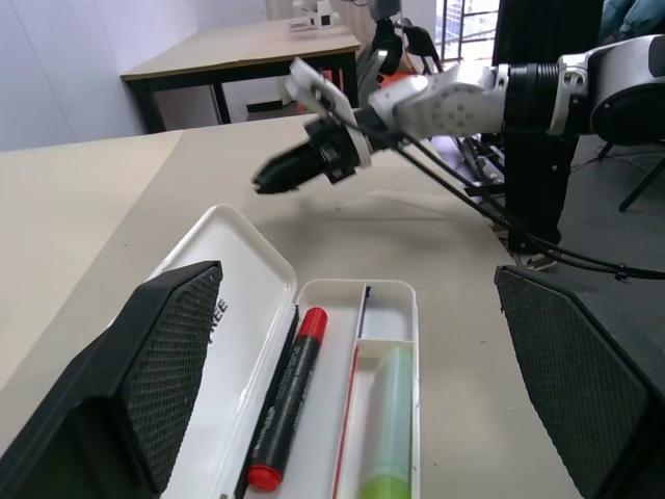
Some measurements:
Question: What is the direct line distance between the point at (138, 437) and the point at (617, 370)?
(a) 3.7 cm
(b) 7.3 cm
(c) 1.8 cm
Answer: (b)

Question: For this image, determine the depth of the point at (132, 241).
(a) 42.2 cm
(b) 183.9 cm
(c) 88.1 cm
Answer: (a)

Question: Can you estimate how far the point at (132, 241) is from the point at (428, 281)?
(a) 20.5 cm
(b) 30.3 cm
Answer: (b)

Question: Can you see whether the point at (428, 281) or the point at (169, 322) is farther from the camera?
(a) the point at (428, 281)
(b) the point at (169, 322)
Answer: (a)

Question: how far is it the point at (169, 322) to the point at (382, 359)
(a) 33.2 cm
(b) 7.1 cm
(c) 11.8 cm
(d) 19.8 cm
Answer: (d)

Question: The point at (382, 359): less than 50 cm from camera?
(a) Yes
(b) No
Answer: (a)

Question: How far back from the lens is the point at (617, 370)?
(a) 2.8 cm
(b) 13.1 cm
(c) 6.1 cm
(d) 28.2 cm
Answer: (c)

Question: Compare the depth of the point at (365, 403) and the point at (138, 437). Which is farther?
(a) the point at (365, 403)
(b) the point at (138, 437)
Answer: (a)

